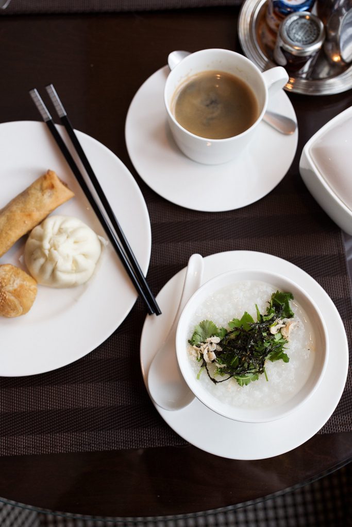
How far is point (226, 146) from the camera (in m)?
0.79
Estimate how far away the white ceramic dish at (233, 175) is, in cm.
81.1
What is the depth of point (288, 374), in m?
0.73
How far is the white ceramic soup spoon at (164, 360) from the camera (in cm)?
76.9
